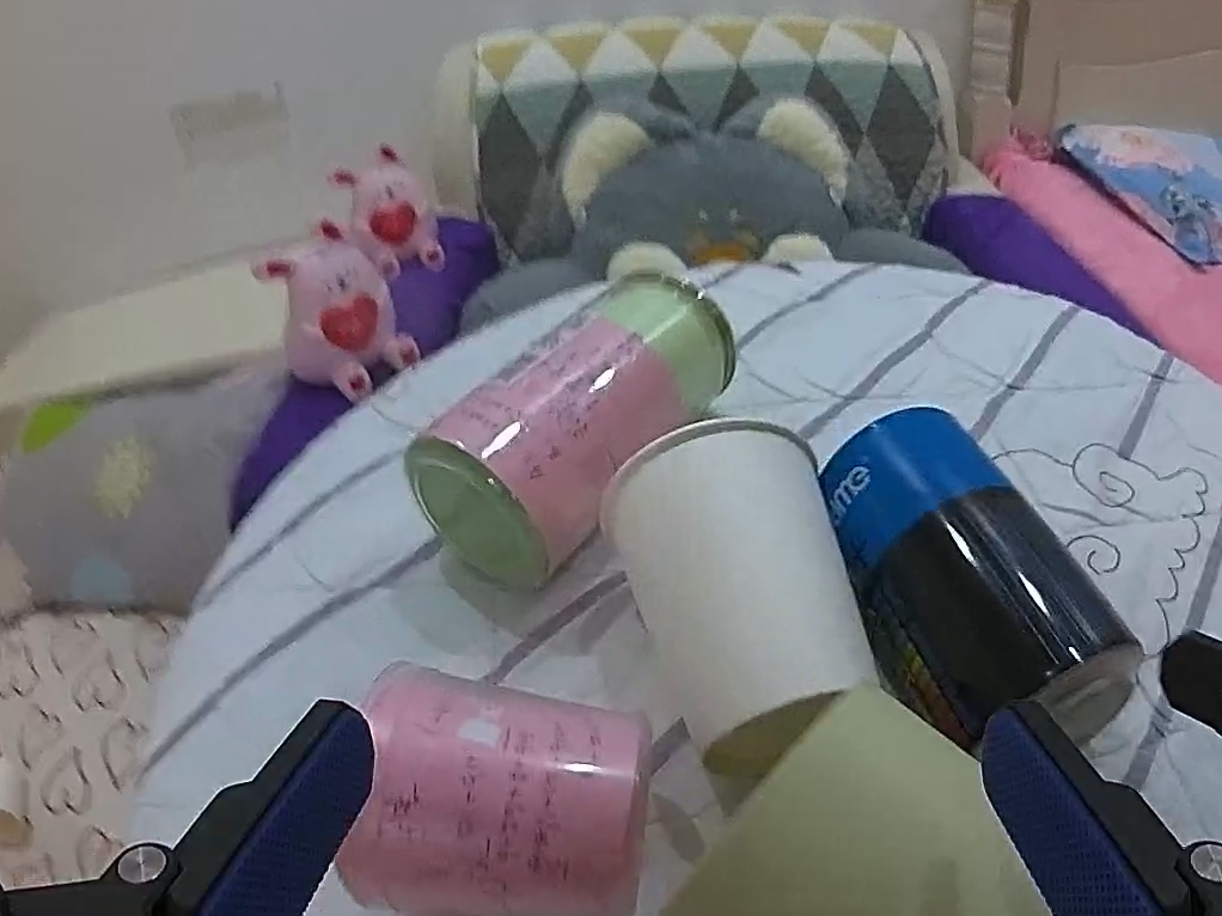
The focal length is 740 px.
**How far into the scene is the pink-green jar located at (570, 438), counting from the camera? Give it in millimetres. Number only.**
242

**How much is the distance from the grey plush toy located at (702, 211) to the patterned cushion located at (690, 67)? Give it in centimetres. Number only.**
25.8

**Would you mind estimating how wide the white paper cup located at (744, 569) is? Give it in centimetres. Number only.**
5.9

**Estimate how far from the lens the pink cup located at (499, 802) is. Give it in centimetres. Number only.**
14.5

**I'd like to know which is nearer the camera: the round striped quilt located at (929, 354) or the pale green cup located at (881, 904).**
pale green cup

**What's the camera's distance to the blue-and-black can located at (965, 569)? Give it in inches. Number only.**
7.5

